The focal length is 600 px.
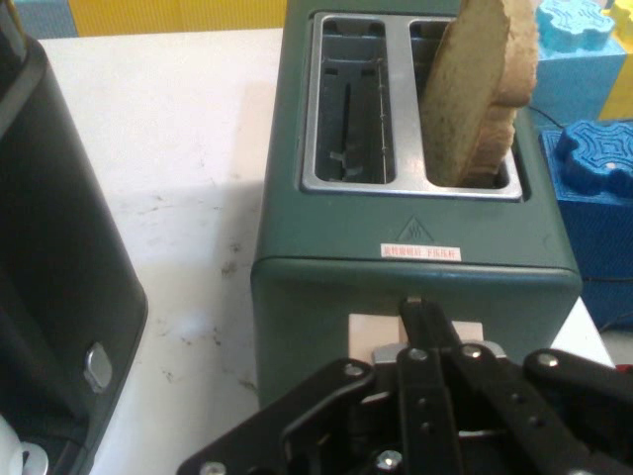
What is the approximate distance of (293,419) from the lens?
0.12m

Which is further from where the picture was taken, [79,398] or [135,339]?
[135,339]

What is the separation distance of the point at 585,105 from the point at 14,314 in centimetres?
118.2

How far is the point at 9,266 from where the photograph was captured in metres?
0.24

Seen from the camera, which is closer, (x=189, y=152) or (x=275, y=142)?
(x=275, y=142)

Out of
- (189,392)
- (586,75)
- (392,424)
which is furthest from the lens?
(586,75)

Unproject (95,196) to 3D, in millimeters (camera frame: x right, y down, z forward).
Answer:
(-115, -21, 313)

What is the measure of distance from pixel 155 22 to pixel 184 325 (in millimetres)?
569

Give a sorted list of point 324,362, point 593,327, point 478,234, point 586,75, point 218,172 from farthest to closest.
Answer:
point 586,75 > point 218,172 > point 593,327 > point 324,362 > point 478,234

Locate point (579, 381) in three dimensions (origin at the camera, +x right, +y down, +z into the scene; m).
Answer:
(0.057, 0.031, 0.131)

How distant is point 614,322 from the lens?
3.333 ft

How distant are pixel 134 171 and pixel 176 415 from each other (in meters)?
0.22

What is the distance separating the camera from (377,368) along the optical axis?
0.470 ft

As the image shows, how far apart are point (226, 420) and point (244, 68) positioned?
0.37m

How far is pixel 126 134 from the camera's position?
1.717 ft

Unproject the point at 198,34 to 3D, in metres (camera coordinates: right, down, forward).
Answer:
(-0.126, -0.214, 0.637)

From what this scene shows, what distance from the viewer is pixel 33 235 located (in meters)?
0.26

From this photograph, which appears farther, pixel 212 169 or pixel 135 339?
pixel 212 169

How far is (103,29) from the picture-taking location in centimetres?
82.8

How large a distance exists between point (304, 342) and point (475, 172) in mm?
106

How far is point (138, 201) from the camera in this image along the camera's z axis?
470 mm

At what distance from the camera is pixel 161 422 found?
0.35 metres

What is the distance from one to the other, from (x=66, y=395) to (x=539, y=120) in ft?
3.61
